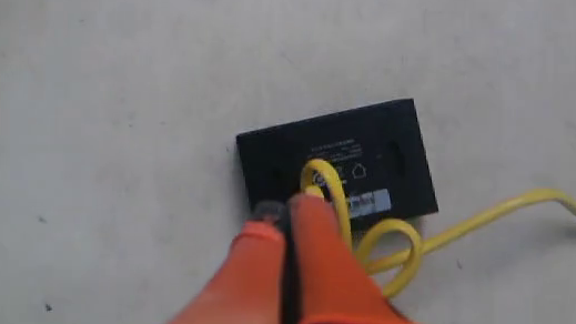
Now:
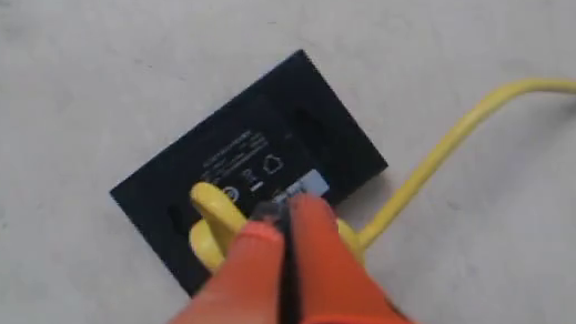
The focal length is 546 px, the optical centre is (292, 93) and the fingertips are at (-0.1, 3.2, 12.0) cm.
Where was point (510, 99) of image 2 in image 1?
[543, 201]
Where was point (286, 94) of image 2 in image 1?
[389, 126]
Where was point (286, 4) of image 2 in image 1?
[404, 63]
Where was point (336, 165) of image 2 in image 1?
[402, 194]
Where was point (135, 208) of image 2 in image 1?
[248, 157]
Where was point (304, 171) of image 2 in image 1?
[379, 187]
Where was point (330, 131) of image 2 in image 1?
[408, 167]
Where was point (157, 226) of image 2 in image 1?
[258, 179]
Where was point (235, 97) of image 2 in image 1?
[347, 110]
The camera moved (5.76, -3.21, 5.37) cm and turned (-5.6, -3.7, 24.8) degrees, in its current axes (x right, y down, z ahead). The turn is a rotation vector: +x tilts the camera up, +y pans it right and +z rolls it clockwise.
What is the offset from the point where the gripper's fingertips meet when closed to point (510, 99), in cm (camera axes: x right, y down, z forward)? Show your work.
Same point in image 1: (543, 201)
Lens distortion: small
Corrected for the turn = (543, 201) rotated by (5.6, 3.7, -24.8) degrees = (596, 25)
Parallax in x = 596 − 510 = 86 px
Pixels from centre = 596 − 292 = 304 px
Depth = (focal length × move right − pixels from centre × move ahead) / parallax = (546 × 5.76 − 304 × 5.37) / 86 = (3144.96 − 1632.48) / 86 = 1512.48 / 86 = 17.6 cm
Right of the camera = (x − centre x) × depth / focal length = (510 − 292) × 17.6 / 546 = 7.0 cm
Down from the camera = (y − centre y) × depth / focal length = (99 − 93) × 17.6 / 546 = 0.2 cm
From the fingertips = (right, down, depth) − fingertips = (7.0, 0.2, 17.6) − (-0.1, 3.2, 12.0) = (7.1, -3.0, 5.6) cm
Would closing now pinch that exact spot? no
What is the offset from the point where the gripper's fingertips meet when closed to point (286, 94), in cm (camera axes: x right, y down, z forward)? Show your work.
Same point in image 1: (389, 126)
Lens distortion: small
Corrected for the turn = (389, 126) rotated by (5.6, 3.7, -24.8) degrees = (419, 22)
Parallax in x = 419 − 286 = 133 px
Pixels from centre = 419 − 292 = 127 px
Depth = (focal length × move right − pixels from centre × move ahead) / parallax = (546 × 5.76 − 127 × 5.37) / 133 = (3144.96 − 681.99) / 133 = 2462.97 / 133 = 18.5 cm
Right of the camera = (x − centre x) × depth / focal length = (286 − 292) × 18.5 / 546 = -0.2 cm
Down from the camera = (y − centre y) × depth / focal length = (94 − 93) × 18.5 / 546 = 0.0 cm
From the fingertips = (right, down, depth) − fingertips = (-0.2, 0.0, 18.5) − (-0.1, 3.2, 12.0) = (-0.1, -3.2, 6.5) cm
Would closing now pinch that exact spot? no
